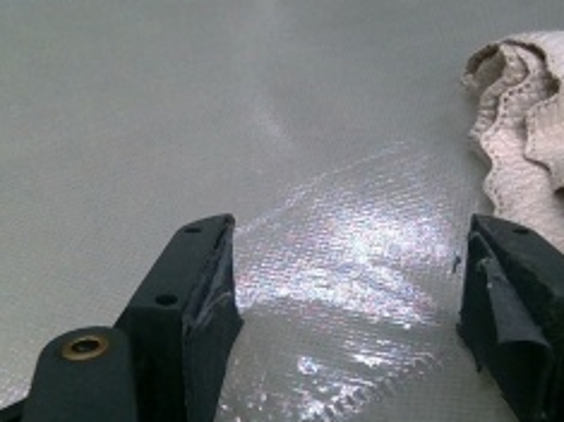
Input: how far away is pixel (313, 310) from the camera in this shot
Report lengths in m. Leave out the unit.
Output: 0.158
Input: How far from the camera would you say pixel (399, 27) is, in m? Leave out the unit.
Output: 0.277
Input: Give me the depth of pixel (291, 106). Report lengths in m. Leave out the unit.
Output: 0.231
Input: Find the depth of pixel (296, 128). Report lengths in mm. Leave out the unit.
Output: 221
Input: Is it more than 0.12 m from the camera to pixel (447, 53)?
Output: yes
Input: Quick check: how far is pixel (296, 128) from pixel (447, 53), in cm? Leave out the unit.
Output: 9.6
